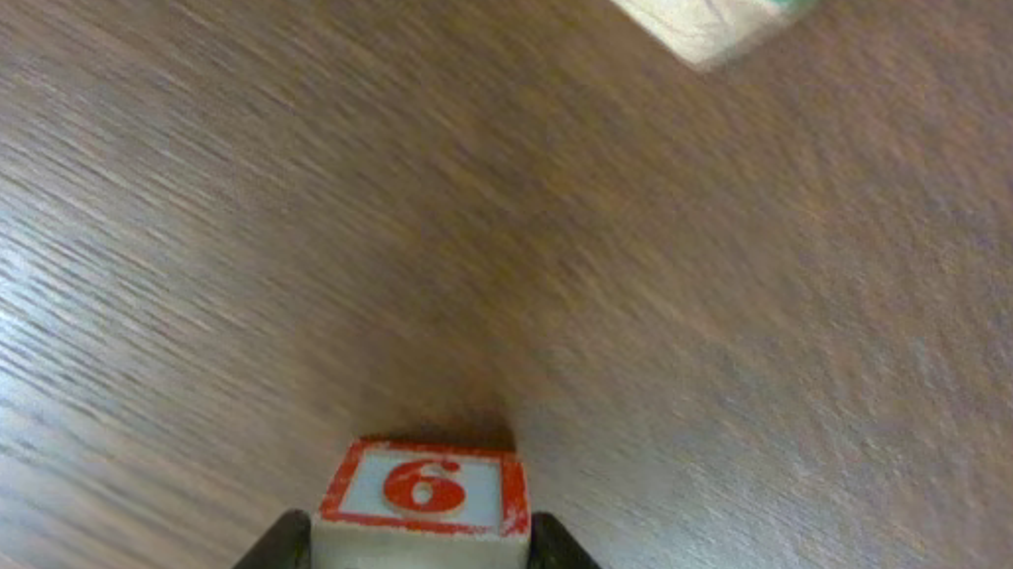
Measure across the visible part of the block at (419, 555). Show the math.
Actual size ≈ 2.7 cm
Opposite edges: (313, 553), (525, 557)
Size in pixels = sqrt((525 - 313)^2 + (557 - 553)^2) = 212 px
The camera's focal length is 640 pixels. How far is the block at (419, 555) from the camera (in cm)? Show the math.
Distance from the camera = focal length * actual size / size in pixels = 640 * 2.7 / 212 = 8.2 cm
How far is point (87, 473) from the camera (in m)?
0.120
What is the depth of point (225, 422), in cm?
11.5
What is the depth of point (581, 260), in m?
0.102
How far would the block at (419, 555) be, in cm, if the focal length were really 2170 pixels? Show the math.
Distance from the camera = focal length * actual size / size in pixels = 2170 * 2.7 / 212 = 27.6 cm
